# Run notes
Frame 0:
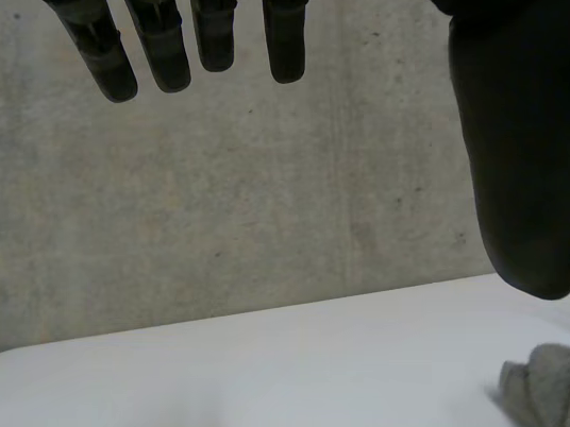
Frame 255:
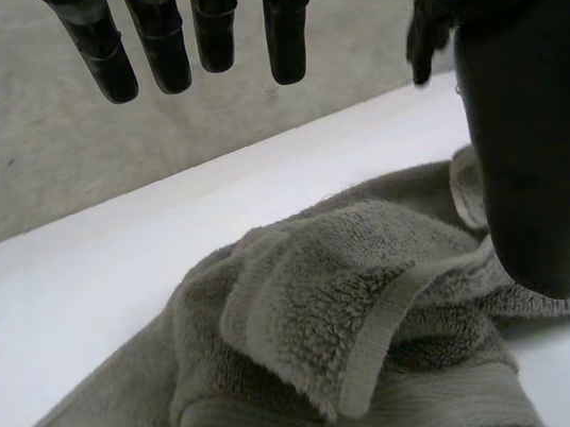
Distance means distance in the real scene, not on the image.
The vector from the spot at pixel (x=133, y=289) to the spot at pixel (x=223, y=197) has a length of 0.187 metres.
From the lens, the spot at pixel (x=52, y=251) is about 0.521 metres away.
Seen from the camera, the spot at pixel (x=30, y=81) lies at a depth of 0.574 metres.
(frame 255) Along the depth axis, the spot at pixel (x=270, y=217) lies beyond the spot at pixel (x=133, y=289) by 0.058 metres.
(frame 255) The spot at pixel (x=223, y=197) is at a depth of 0.538 metres.
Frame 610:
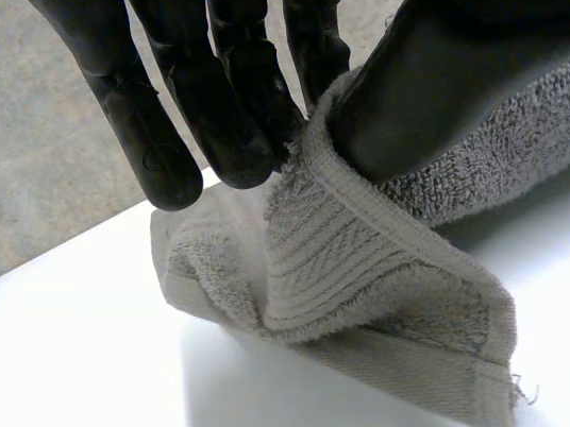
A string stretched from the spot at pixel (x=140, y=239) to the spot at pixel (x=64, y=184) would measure 0.199 metres.
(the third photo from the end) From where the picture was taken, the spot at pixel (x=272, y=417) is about 0.408 metres away.
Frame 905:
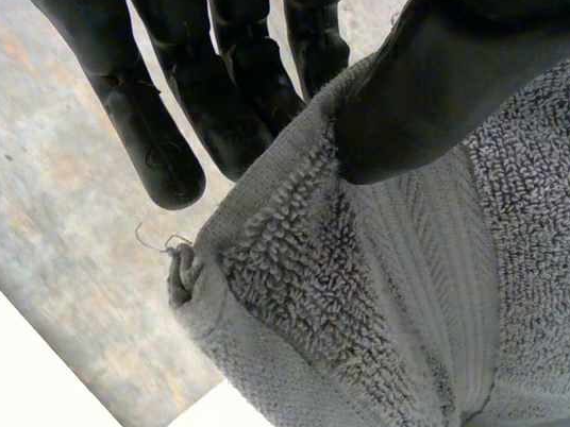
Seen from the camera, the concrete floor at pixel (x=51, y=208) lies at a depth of 0.615 metres.
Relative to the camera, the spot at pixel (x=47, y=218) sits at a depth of 0.615 metres.
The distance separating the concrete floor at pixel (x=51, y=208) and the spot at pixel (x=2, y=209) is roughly 0.064 metres.
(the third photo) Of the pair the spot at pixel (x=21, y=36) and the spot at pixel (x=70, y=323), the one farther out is the spot at pixel (x=21, y=36).
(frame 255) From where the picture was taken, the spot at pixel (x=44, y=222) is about 0.627 metres away.
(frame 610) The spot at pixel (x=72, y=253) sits 0.509 metres from the camera.
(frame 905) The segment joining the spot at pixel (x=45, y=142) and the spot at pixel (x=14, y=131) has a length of 0.043 metres.
